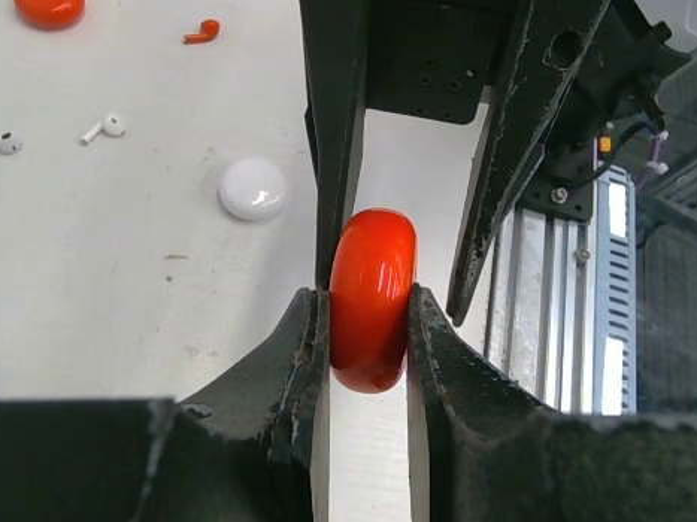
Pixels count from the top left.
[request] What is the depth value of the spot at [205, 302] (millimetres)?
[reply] Close to 406mm.
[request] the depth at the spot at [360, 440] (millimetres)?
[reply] Looks like 398mm.
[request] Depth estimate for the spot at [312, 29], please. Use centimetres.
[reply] Somewhere near 14.9cm.
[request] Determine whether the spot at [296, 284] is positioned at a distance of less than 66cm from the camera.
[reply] yes
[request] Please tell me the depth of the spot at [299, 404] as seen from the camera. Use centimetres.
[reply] It's about 8.1cm away.
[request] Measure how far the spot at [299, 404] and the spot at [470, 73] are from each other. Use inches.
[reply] roughly 5.6in
